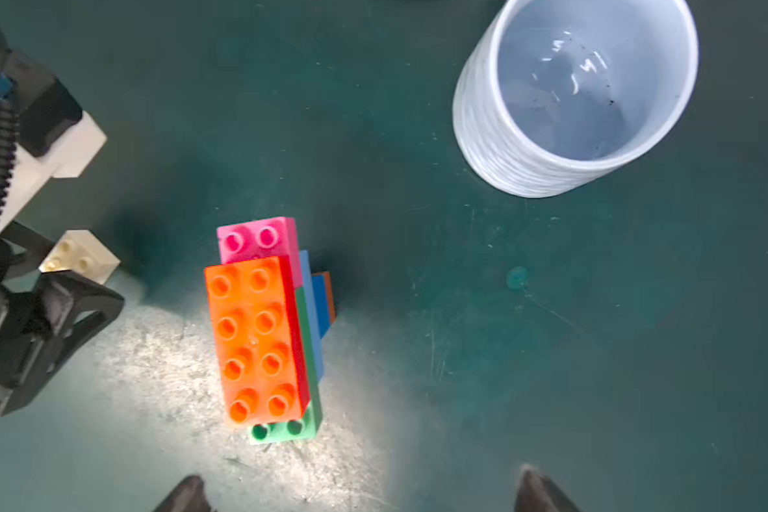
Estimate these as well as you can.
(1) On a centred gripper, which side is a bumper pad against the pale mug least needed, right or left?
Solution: Left
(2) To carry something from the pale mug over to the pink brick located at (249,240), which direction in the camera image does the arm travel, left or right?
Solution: Left
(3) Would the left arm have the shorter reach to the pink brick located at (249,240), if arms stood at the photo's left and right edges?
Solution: Yes
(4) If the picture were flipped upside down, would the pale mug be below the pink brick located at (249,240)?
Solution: Yes
